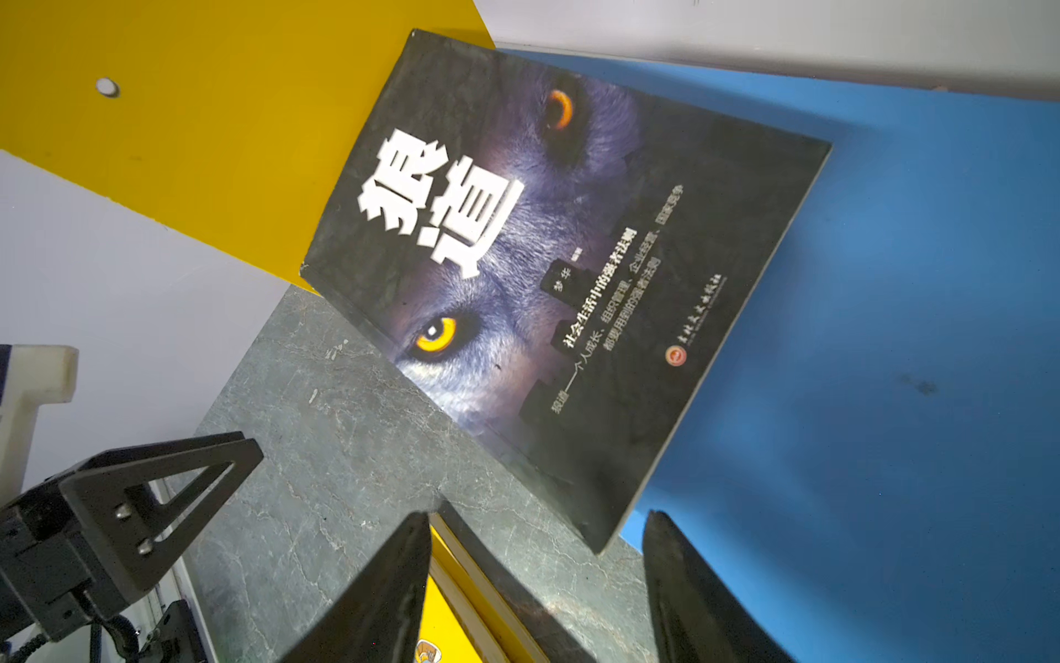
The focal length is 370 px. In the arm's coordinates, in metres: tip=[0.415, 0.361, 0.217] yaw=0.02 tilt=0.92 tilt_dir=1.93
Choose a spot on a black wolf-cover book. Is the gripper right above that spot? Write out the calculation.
Black wolf-cover book: at (573, 275)
Going straight down, the gripper lands at: (576, 518)
Offset right in the picture ≈ 0.006 m
Offset up in the picture ≈ 0.081 m
Picture right, in the arm's axes = (cos(yaw), sin(yaw)) = (cos(0.02), sin(0.02)) = (1.000, 0.020)
Picture up, in the arm's axes = (-sin(yaw), cos(yaw)) = (-0.020, 1.000)
Move = offset right * picture right + offset up * picture up = 0.006 * (1.000, 0.020) + 0.081 * (-0.020, 1.000) = (0.004, 0.081) m
Goal = tip + move = (0.415, 0.361) + (0.004, 0.081) = (0.419, 0.442) m
Length of the move = sqrt(0.004^2 + 0.081^2) = 0.081 m
Lined up (within 0.02 m)? 0.081 >= 0.02, so no
